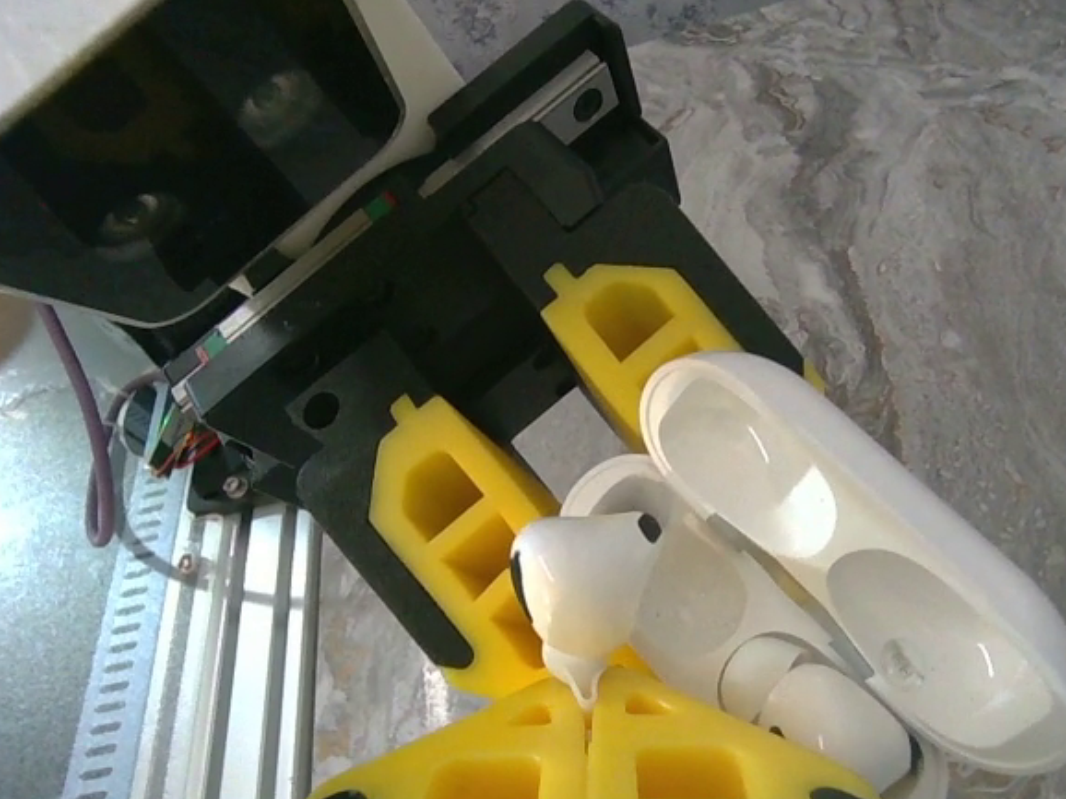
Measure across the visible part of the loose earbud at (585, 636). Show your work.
Real span ≈ 2.2 cm
Edge pixels: (585, 517), (585, 709)
Span in pixels = 709 - 517 = 192 px
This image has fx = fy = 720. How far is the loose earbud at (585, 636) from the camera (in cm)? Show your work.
Depth = focal length · real span / span in pixels = 720 · 2.2 / 192 = 8.3 cm
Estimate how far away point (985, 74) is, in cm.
48.0
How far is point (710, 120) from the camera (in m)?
0.52
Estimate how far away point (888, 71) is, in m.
0.50
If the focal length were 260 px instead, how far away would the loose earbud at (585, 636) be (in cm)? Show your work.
Depth = focal length · real span / span in pixels = 260 · 2.2 / 192 = 3.0 cm
